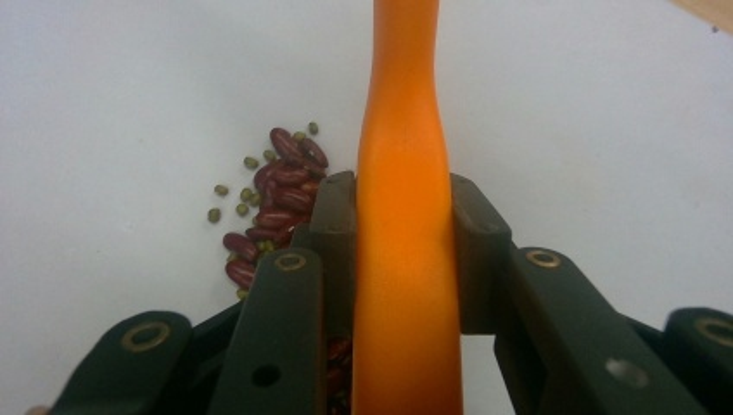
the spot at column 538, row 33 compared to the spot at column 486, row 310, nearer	the spot at column 486, row 310
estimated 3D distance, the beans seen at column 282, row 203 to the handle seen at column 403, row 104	85 millimeters
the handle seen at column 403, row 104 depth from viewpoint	72 millimeters
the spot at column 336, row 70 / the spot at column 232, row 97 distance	48 millimeters
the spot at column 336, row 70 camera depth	171 millimeters
